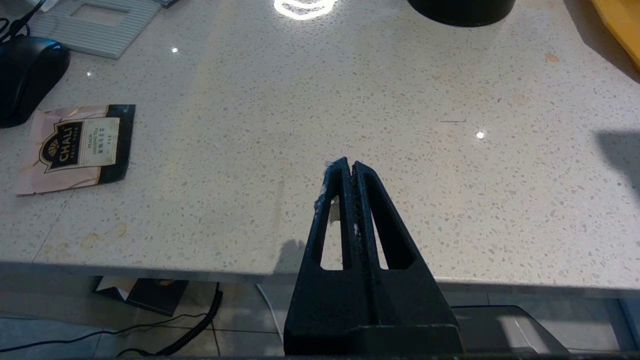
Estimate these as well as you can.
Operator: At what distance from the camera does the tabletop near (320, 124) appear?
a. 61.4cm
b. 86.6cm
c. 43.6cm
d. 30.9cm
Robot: d
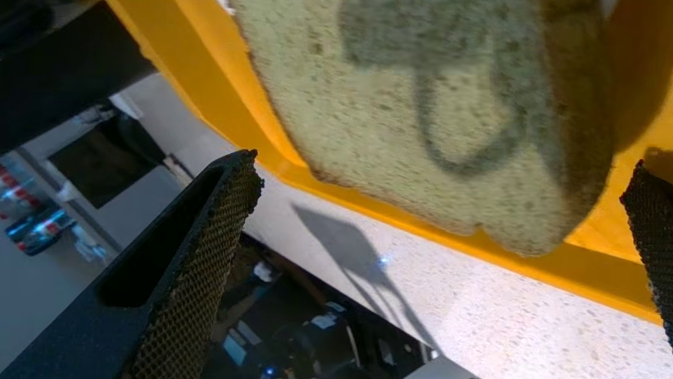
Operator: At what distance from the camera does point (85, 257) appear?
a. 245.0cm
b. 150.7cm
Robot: b
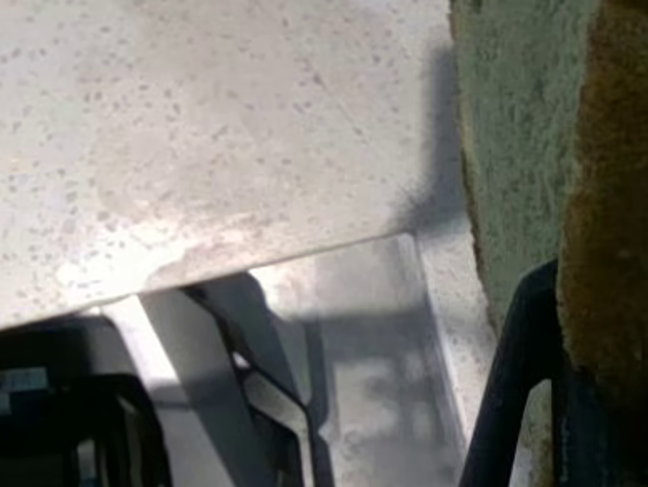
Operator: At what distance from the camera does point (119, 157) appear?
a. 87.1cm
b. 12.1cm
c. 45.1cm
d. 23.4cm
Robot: c
